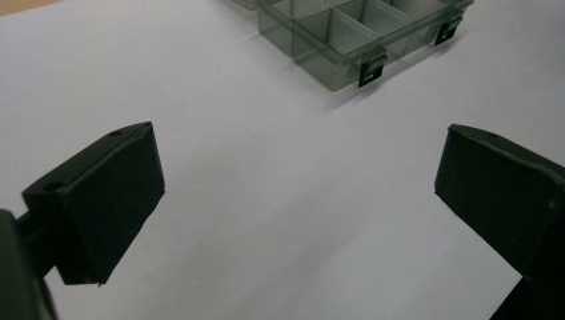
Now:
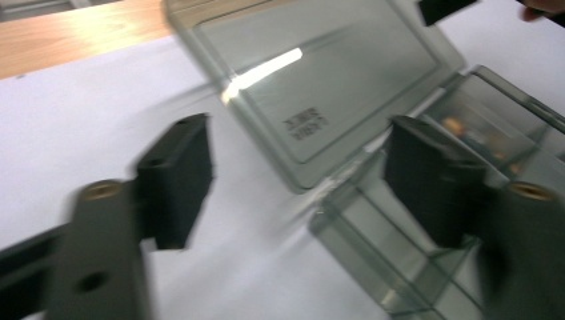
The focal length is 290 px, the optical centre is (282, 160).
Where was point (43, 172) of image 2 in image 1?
[132, 19]
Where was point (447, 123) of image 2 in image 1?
out of view
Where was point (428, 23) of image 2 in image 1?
out of view
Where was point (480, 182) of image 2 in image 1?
on the gripper
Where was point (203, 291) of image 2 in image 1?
[206, 54]
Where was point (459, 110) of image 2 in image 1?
out of view
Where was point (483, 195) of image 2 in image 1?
on the gripper
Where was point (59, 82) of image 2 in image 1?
out of view
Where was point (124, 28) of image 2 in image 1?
out of view
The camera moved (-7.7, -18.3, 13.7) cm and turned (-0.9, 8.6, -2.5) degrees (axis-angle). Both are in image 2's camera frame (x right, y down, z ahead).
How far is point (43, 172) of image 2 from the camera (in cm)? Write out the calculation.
Same point in image 1: (132, 19)
Lens distortion: small
With the camera's turn undone = (132, 19) rotated by (0.9, -8.6, 2.5) degrees = (77, -9)
Disparity in y = -9 - 172 = -181 px
Pixels from centre = -9 - 160 = -169 px
Depth = (focal length · move down - pixels from centre · move ahead) / disparity = (290 · (-18.3) - (-169) · 13.7) / (-181) = (-5307 - (-2315.3)) / (-181) = -2991.7 / (-181) = 16.5 cm
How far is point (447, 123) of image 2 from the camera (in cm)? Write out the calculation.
Same point in image 1: out of view, so can't triangulate
Depth ≈ 22.5 cm
